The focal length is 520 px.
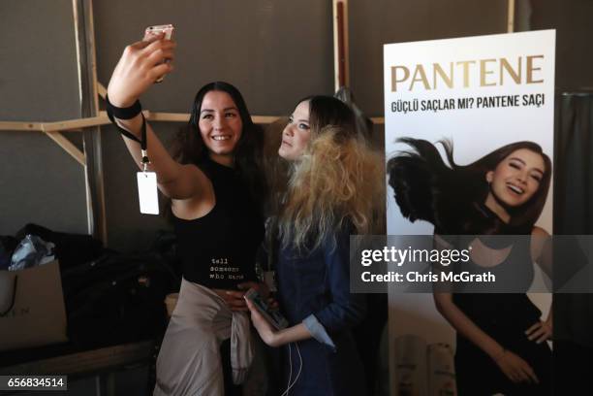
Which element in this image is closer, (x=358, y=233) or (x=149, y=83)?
(x=149, y=83)

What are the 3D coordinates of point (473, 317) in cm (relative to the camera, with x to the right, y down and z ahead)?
(64, 44, 191)

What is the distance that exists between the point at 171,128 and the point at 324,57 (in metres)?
1.07

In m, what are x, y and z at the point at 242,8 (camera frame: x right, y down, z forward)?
(-0.30, -1.04, 2.87)

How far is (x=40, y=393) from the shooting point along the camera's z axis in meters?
2.19

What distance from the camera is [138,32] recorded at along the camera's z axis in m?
2.57

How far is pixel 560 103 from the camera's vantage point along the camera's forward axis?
324 centimetres

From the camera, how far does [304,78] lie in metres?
3.12

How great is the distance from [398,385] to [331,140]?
1.03m

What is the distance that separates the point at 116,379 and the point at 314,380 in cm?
140

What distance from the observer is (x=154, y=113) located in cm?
260

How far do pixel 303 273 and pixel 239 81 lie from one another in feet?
5.41

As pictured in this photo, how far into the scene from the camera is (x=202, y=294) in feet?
5.25

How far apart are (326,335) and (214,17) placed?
1950 mm

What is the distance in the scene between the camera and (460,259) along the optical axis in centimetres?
189

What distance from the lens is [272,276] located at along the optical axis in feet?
5.74

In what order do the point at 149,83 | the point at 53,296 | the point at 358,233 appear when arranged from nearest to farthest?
the point at 149,83 → the point at 358,233 → the point at 53,296

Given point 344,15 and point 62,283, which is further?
point 344,15

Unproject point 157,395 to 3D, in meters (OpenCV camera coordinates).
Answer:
(-0.42, 0.60, 1.58)

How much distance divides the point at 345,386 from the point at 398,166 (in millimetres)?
817

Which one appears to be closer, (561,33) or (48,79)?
(48,79)

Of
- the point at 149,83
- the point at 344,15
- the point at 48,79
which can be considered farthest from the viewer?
the point at 344,15

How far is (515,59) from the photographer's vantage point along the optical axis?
178 cm
